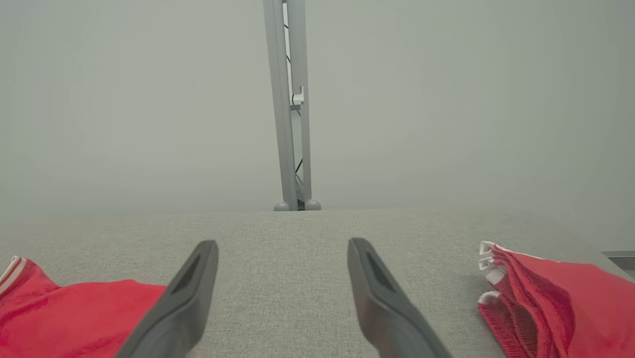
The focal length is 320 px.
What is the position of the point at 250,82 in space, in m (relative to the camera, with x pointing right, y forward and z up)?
(-0.142, 0.687, 0.198)

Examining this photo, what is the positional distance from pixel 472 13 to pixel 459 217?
1.316 feet

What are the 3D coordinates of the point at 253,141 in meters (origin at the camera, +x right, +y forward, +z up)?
(-0.147, 0.733, 0.084)

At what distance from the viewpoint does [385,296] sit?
0.272 feet

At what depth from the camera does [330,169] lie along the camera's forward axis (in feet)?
2.518

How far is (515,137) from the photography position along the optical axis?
731 millimetres

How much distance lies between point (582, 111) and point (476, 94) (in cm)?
21.2

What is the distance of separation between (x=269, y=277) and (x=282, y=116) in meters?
0.455

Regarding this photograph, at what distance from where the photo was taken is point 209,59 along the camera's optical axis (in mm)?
667

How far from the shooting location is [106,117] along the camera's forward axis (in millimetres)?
698

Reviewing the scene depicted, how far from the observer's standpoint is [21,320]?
234mm

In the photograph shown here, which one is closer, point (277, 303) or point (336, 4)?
point (277, 303)

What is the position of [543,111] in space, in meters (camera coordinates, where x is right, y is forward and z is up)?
(0.445, 0.710, 0.130)

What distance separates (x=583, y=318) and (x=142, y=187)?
2.694 ft

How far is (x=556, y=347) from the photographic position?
209mm

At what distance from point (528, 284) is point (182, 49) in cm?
68.4

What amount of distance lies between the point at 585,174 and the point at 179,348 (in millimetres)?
920

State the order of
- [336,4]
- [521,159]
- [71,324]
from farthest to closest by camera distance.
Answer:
[521,159], [336,4], [71,324]

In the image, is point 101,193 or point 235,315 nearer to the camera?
point 235,315

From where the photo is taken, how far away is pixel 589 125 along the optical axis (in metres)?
0.719

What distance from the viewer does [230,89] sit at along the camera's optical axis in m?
0.690

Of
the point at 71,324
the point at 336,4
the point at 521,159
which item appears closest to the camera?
the point at 71,324

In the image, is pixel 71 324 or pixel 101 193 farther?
pixel 101 193
